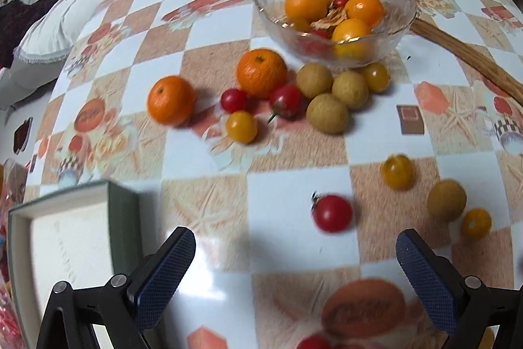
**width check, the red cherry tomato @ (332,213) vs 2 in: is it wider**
No

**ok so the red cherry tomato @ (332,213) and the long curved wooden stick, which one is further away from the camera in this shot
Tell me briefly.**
The more distant is the long curved wooden stick.

